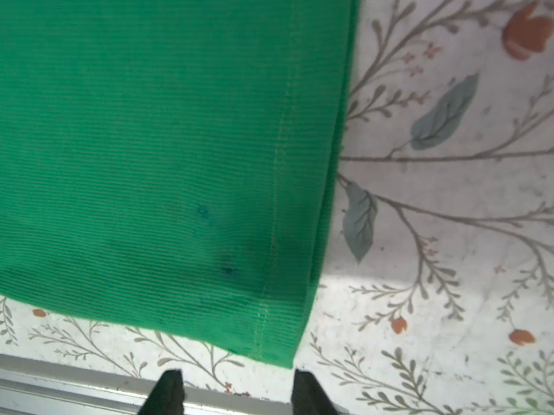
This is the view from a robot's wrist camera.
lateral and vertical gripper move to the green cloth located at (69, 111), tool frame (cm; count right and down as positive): -6, -7
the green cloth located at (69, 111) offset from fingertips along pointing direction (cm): 6
